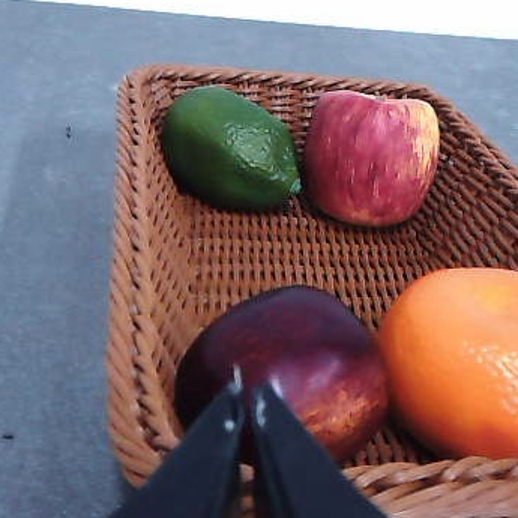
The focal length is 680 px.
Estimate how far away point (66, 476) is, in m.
0.239
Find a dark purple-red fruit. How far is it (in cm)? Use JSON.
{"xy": [289, 365], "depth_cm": 20.0}
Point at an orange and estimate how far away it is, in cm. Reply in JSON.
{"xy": [491, 362], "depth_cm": 21.5}
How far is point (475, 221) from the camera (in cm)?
34.2
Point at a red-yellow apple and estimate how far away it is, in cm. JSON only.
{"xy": [371, 159], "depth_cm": 33.6}
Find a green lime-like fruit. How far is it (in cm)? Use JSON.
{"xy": [230, 150], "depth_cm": 34.5}
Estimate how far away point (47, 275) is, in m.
0.328
